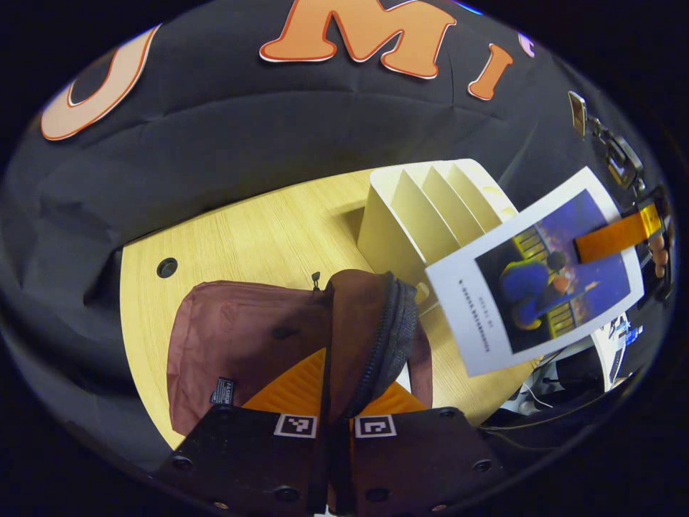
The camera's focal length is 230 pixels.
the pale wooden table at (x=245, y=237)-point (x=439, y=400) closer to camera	point (x=439, y=400)
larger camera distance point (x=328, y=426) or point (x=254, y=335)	point (x=254, y=335)
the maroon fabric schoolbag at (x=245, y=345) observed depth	28 cm
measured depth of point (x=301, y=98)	30 cm
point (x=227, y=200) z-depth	49 cm
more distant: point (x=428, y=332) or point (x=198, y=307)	point (x=428, y=332)
